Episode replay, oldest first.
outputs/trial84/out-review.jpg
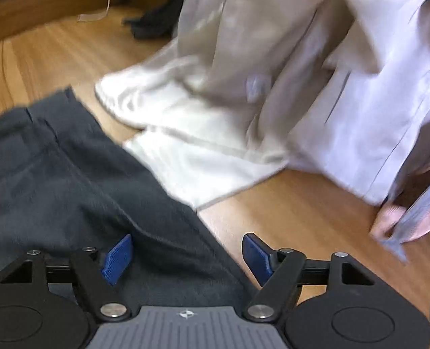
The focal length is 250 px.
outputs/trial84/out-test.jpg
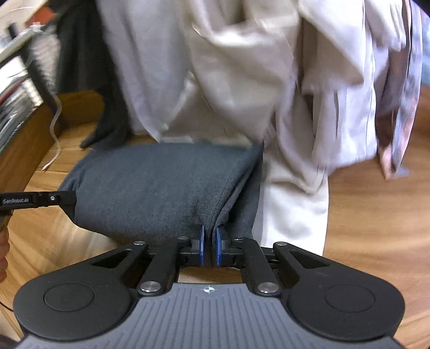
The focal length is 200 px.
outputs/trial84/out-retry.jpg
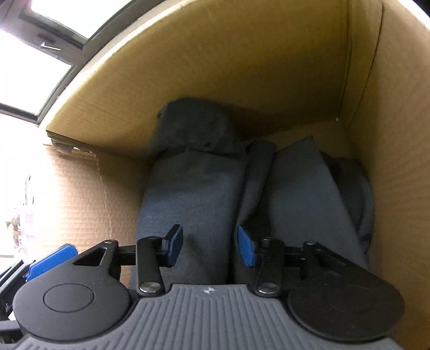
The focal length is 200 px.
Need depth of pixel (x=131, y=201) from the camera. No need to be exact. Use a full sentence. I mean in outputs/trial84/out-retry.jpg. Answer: As far as I can tell, pixel (x=131, y=201) is 252mm from the camera.
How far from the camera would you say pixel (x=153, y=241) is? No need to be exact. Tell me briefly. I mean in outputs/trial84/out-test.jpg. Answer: From the lens, pixel (x=153, y=241) is about 161mm away.
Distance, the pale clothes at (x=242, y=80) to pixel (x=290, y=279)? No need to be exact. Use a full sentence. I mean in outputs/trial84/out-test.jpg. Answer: Pixel (x=290, y=279) lies at a distance from the pale clothes at (x=242, y=80) of about 187mm.
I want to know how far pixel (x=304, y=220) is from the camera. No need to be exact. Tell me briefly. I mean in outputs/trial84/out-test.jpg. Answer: Pixel (x=304, y=220) is at a depth of 232mm.
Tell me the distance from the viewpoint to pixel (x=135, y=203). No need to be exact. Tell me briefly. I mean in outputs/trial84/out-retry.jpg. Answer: Pixel (x=135, y=203) has a depth from the camera of 254mm.
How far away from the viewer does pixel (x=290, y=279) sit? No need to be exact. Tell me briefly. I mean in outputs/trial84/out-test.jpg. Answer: Pixel (x=290, y=279) sits 68mm from the camera.
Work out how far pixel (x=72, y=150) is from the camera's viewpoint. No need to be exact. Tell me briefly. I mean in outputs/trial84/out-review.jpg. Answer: The photo places pixel (x=72, y=150) at a depth of 202mm.
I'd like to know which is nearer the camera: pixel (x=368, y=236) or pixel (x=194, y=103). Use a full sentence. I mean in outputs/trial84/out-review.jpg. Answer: Comparing pixel (x=368, y=236) and pixel (x=194, y=103), the smaller distance from the camera belongs to pixel (x=368, y=236).
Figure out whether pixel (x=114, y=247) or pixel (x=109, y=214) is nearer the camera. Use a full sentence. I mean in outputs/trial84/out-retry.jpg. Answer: Of pixel (x=114, y=247) and pixel (x=109, y=214), the one nearer the lens is pixel (x=114, y=247).
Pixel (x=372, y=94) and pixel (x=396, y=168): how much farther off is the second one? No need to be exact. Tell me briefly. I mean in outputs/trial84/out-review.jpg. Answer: Pixel (x=396, y=168) sits deeper in the scene than pixel (x=372, y=94), by 37mm.
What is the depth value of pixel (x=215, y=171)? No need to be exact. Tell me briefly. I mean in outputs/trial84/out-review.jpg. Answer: From the lens, pixel (x=215, y=171) is about 249mm away.
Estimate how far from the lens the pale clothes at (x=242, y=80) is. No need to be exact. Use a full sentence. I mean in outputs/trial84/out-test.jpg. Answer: The distance from the camera to the pale clothes at (x=242, y=80) comes out to 188mm.
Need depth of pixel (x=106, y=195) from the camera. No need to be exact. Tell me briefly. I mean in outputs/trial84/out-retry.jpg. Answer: The camera is separated from pixel (x=106, y=195) by 225mm.
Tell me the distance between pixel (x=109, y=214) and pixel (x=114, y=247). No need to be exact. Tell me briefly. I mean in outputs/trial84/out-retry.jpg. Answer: From pixel (x=109, y=214) to pixel (x=114, y=247) it is 158mm.
